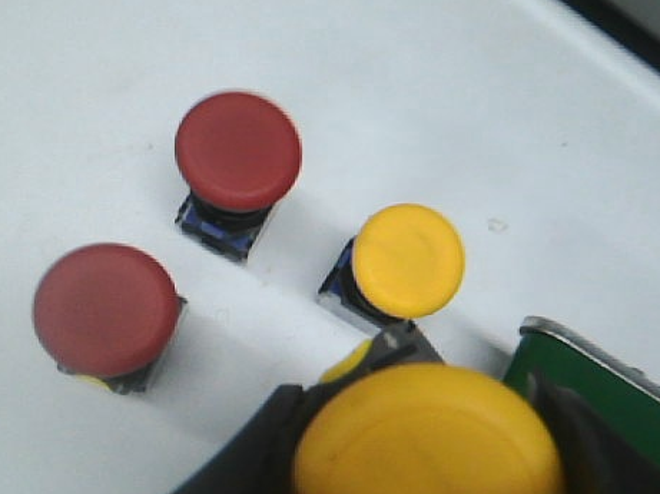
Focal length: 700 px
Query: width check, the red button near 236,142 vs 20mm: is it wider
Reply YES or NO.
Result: YES
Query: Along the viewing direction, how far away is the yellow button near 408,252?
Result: It's roughly 22.9cm from the lens.
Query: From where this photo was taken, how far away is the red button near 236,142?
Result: About 21.9cm.
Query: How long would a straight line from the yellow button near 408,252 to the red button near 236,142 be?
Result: 6.4cm or so.
